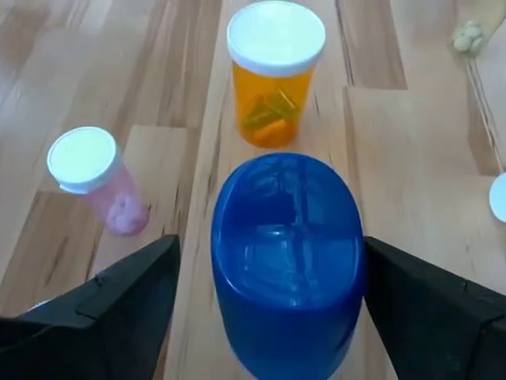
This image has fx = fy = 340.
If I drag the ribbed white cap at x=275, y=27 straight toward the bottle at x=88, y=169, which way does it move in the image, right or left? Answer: Left
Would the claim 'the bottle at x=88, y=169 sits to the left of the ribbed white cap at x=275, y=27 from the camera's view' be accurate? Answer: Yes
